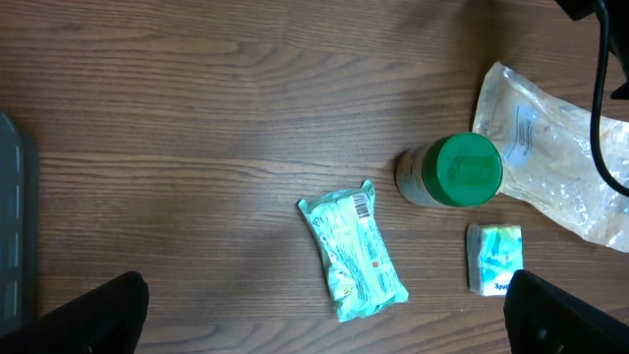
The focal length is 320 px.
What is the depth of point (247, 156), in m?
0.325
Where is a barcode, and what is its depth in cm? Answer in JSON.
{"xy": [359, 198], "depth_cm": 32.2}
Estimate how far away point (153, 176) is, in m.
0.307
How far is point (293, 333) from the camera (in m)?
0.321
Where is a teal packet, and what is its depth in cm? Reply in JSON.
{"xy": [366, 286], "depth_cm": 31.0}
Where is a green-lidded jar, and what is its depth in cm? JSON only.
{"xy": [448, 173], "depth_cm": 27.4}
